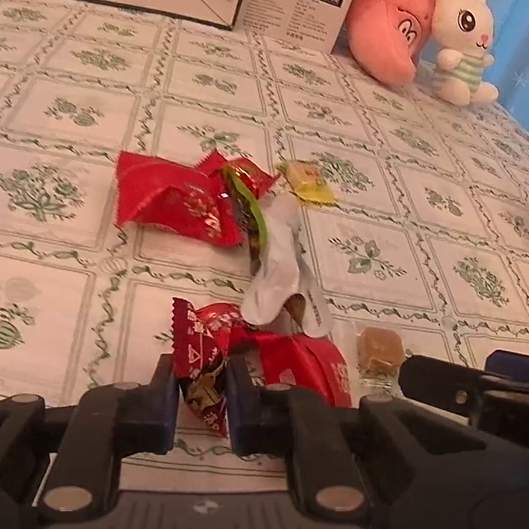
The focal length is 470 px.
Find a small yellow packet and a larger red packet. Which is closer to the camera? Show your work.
Small yellow packet: at (307, 180), depth ~ 30.0 cm
Larger red packet: at (177, 199), depth ~ 23.1 cm
Compare the depths: 23.1 < 30.0
Closer: larger red packet
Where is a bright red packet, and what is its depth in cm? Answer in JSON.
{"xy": [304, 361], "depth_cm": 18.1}
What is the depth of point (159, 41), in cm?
42.6
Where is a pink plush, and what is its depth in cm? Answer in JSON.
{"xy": [388, 15], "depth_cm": 50.4}
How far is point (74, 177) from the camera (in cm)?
26.1
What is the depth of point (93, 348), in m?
0.190
